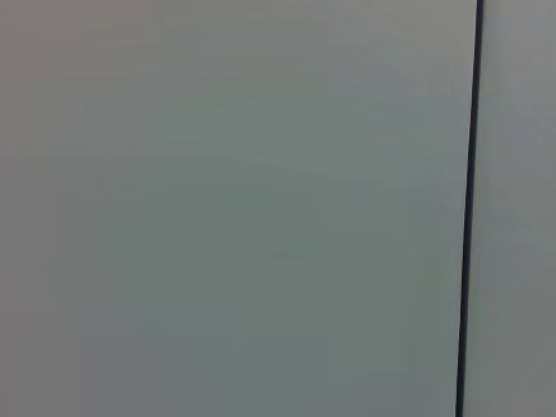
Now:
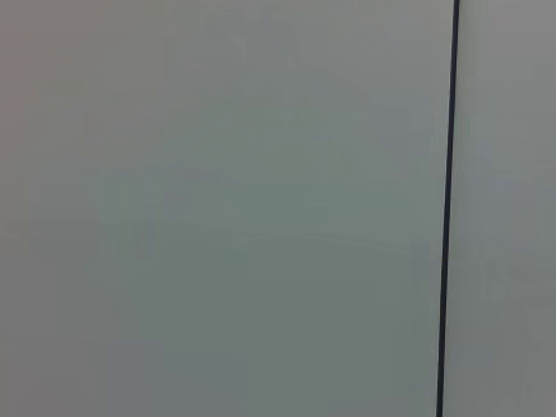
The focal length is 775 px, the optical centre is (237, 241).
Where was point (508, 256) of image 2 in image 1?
[552, 194]
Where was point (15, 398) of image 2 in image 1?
out of view
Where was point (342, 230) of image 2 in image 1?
[338, 159]
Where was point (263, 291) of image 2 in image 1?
[235, 236]
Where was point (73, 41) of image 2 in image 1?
out of view
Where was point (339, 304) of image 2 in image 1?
[333, 253]
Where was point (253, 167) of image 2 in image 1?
[224, 80]
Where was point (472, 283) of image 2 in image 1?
[505, 228]
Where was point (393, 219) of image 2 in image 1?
[403, 147]
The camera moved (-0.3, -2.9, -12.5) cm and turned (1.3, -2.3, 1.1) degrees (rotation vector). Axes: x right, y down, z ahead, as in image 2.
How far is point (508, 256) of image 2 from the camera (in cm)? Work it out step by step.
Match in image 1: (552, 194)
Lens distortion: small
Without the rotation = (552, 194) rotated by (-1.3, 2.3, -1.1) degrees = (588, 205)
Disparity in x = 588 - 508 = 80 px
Pixels from centre = 588 - 237 = 351 px
Depth = (focal length · move right - pixels from centre · move ahead) / disparity = (775 · (-0.3) - 351 · (-12.5)) / 80 = (-232.5 - (-4387.5)) / 80 = 4155 / 80 = 51.9 cm
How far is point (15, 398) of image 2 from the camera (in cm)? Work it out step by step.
Match in image 1: out of view, so can't triangulate
Depth ≈ 57.5 cm
